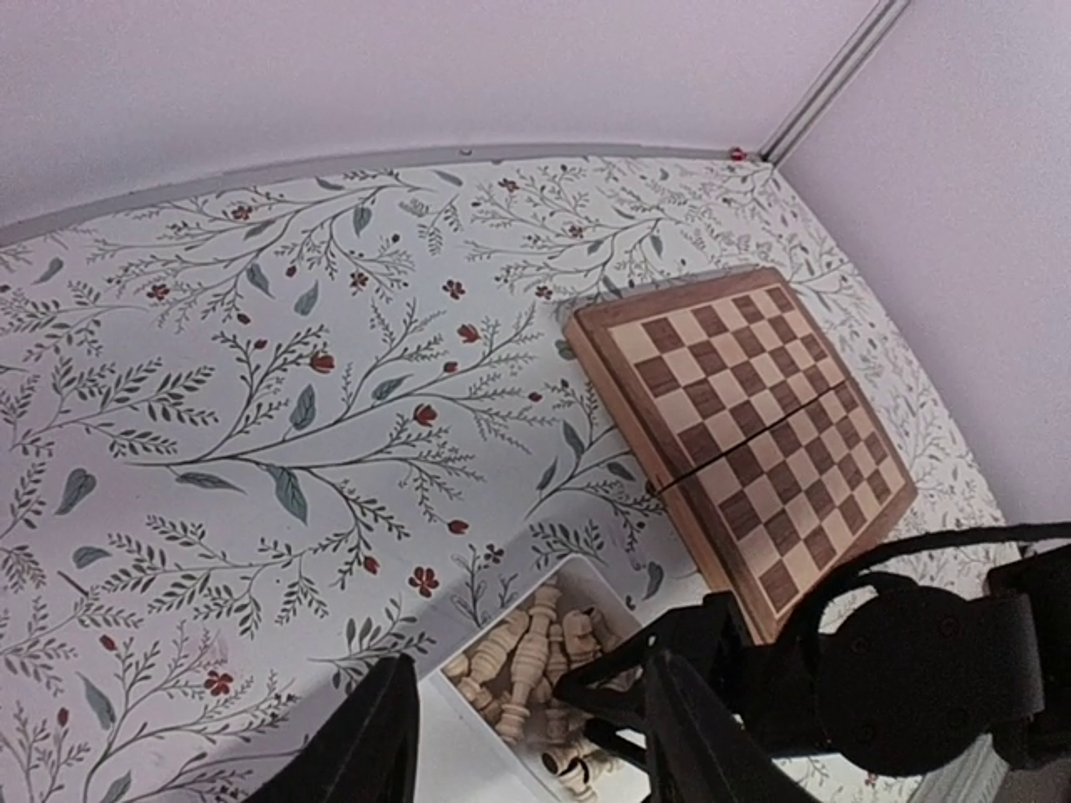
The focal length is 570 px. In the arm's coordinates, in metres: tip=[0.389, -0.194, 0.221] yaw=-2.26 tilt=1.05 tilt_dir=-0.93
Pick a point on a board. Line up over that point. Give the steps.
Board: at (772, 460)
Where the gripper would land: (380, 694)
Error right in the image ≈ 0.276 m
Error up in the image ≈ 0.168 m
Image right, in the arm's axes = (cos(yaw), sin(yaw)) = (cos(-2.26), sin(-2.26)) = (-0.636, -0.772)
Image up, in the arm's axes = (-sin(yaw), cos(yaw)) = (0.772, -0.636)
Move = error right × image right + error up × image up = 0.276 × (-0.636, -0.772) + 0.168 × (0.772, -0.636) = (-0.046, -0.320) m
Goal = tip + move = (0.389, -0.194) + (-0.046, -0.320) = (0.343, -0.514) m
Distance to move = √((-0.046)² + (-0.320)²) = 0.323 m
Lined up before moving (within 0.02 m)? 0.323 ≥ 0.02, so no
